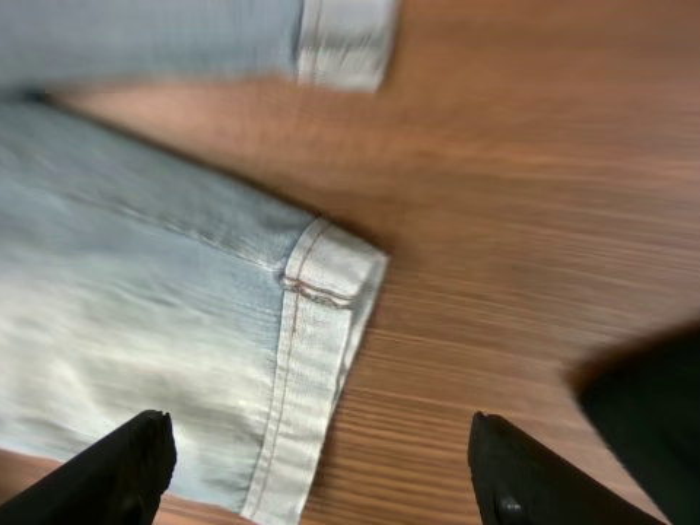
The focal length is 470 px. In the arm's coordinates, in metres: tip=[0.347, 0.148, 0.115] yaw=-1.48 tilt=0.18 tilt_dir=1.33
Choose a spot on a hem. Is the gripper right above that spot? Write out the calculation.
Hem: pixel (336, 267)
Where the gripper would land: (371, 233)
Error right in the picture ≈ -0.016 m
Error up in the picture ≈ -0.018 m
Picture right, in the arm's axes = (cos(yaw), sin(yaw)) = (cos(-1.48), sin(-1.48)) = (0.091, -0.996)
Picture up, in the arm's axes = (-sin(yaw), cos(yaw)) = (0.996, 0.091)
Move = error right * picture right + error up * picture up = -0.016 * (0.091, -0.996) + (-0.018) * (0.996, 0.091) = (-0.019, 0.014) m
New position = tip + move = (0.347, 0.148) + (-0.019, 0.014) = (0.328, 0.162) m
Length of the move = sqrt((-0.019)^2 + 0.014^2) = 0.024 m
Lined up (within 0.02 m)? 0.024 >= 0.02, so no
